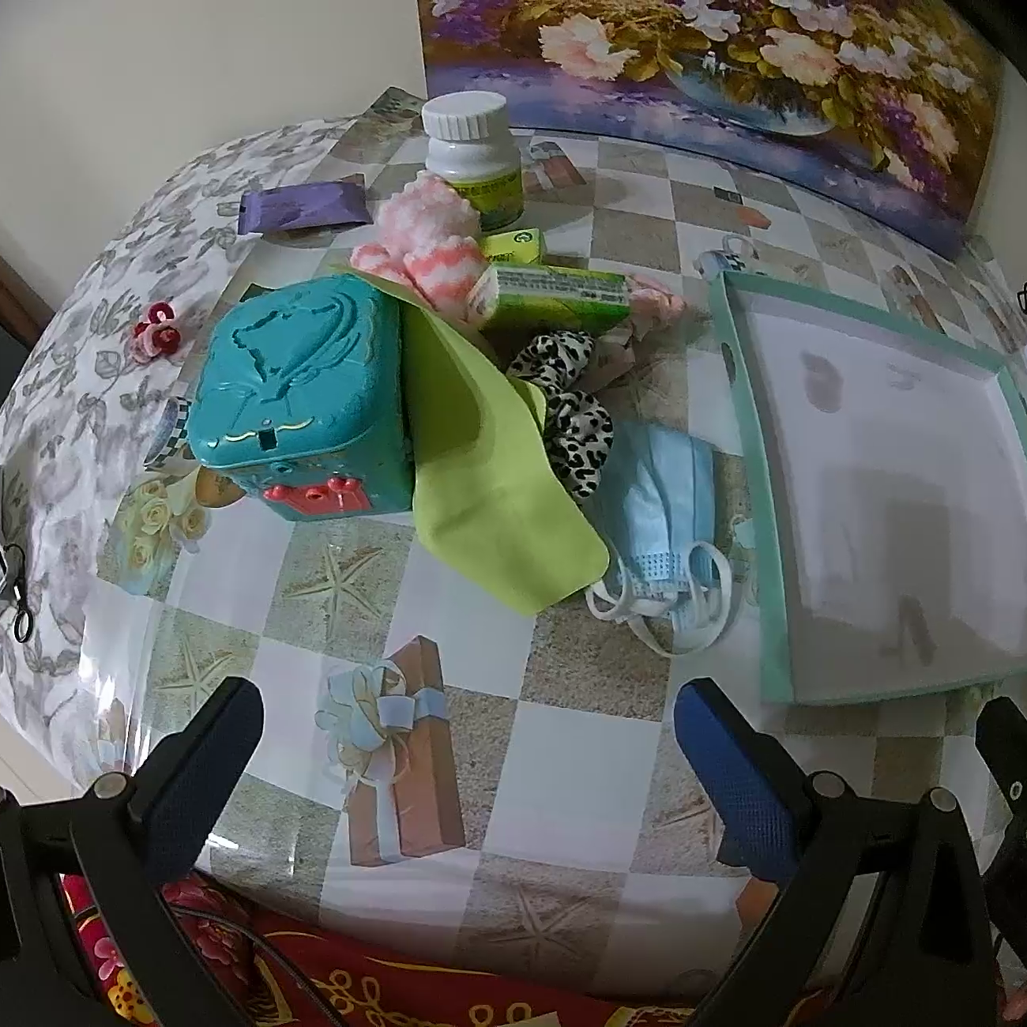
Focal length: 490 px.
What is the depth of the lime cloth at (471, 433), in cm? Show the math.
Physical span ~ 5.5 cm
Edge pixels: (414, 458), (542, 404)
Apparent span = sqrt((542 - 414)**2 + (458 - 404)**2) = 139 px
Distance = focal length * physical span / apparent span = 490 * 5.5 / 139 = 19.4 cm
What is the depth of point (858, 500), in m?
0.197
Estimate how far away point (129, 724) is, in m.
0.206
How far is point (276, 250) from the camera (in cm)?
30.0
